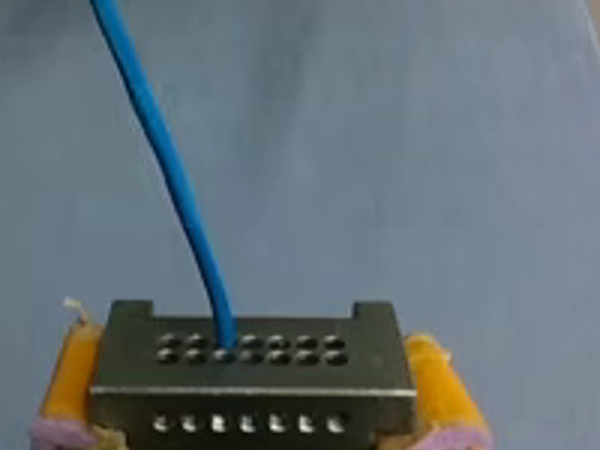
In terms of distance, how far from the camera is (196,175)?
0.59m

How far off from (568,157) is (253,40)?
208 mm

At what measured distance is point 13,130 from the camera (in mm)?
582

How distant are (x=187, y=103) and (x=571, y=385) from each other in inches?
12.61

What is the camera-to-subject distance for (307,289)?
2.043 ft

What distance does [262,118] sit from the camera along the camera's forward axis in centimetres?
57.1

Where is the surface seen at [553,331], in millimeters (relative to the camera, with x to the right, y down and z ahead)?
(168, 71, 614)

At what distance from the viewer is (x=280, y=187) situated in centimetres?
59.2

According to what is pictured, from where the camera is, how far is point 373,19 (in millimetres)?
539

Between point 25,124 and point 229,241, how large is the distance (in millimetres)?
155

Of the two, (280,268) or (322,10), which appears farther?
(280,268)

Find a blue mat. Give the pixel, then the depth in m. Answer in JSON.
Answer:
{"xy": [439, 217], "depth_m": 0.593}

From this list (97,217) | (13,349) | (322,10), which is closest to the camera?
(322,10)

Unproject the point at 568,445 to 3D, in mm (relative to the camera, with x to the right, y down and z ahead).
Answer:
(185, 153, 640)

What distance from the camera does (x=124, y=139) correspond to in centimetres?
58.2

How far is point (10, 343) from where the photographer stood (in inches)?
26.13

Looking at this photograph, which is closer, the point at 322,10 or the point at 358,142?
the point at 322,10

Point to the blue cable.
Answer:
(148, 115)

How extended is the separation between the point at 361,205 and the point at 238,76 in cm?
11.7
